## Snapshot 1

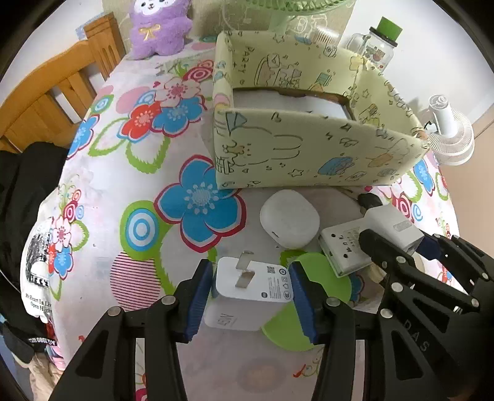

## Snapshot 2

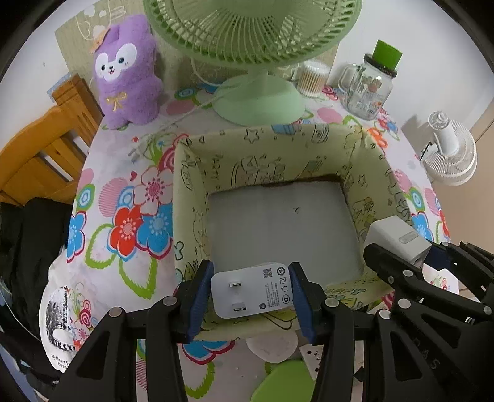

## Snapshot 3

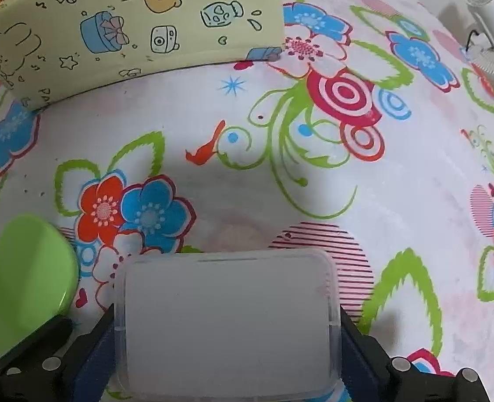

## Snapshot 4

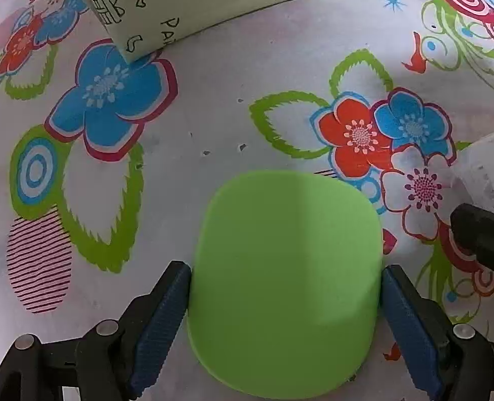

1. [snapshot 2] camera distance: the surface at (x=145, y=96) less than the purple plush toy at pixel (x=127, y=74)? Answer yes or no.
No.
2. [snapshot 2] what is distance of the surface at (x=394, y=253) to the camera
~3.9 in.
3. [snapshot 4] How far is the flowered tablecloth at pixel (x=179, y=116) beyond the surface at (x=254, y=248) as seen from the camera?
~1.2 in.
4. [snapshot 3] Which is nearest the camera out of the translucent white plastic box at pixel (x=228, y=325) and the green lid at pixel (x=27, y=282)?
The translucent white plastic box.
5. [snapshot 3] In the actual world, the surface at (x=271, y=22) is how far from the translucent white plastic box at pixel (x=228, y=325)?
~6.4 in.
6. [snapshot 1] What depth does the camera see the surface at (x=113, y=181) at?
~6.6 in.
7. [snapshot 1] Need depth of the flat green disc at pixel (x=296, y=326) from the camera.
~5.6 in.
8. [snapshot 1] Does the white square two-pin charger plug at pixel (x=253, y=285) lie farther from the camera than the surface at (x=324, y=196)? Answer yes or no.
No.
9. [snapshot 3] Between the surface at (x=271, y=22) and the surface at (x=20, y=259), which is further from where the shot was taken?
The surface at (x=271, y=22).
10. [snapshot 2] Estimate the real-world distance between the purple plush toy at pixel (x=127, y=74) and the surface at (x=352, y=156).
~13.8 in.
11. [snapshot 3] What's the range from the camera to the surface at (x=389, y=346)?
~4.2 in.
